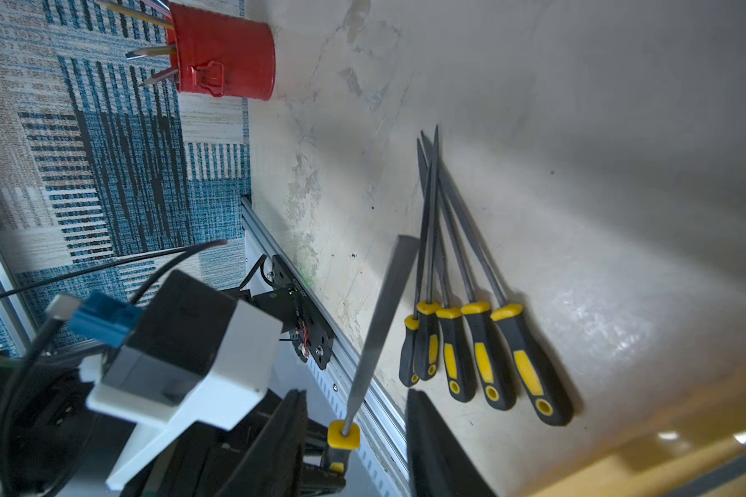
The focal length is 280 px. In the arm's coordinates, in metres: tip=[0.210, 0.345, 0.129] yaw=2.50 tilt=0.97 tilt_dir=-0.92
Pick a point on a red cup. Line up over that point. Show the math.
Red cup: at (224, 60)
Going straight down, the gripper lands at: (521, 318)
Error right in the image ≈ -0.354 m
Error up in the image ≈ 0.203 m
Image right, in the arm's axes = (cos(yaw), sin(yaw)) = (cos(2.50), sin(2.50)) = (-0.801, 0.598)
Image up, in the arm's axes = (-sin(yaw), cos(yaw)) = (-0.598, -0.801)
Move = error right × image right + error up × image up = -0.354 × (-0.801, 0.598) + 0.203 × (-0.598, -0.801) = (0.162, -0.374) m
New position = tip + move = (0.210, 0.345) + (0.162, -0.374) = (0.372, -0.029) m
Distance to move = √(0.162² + (-0.374)²) = 0.408 m
Lined up already (within 0.02 m)? 0.408 ≥ 0.02, so no
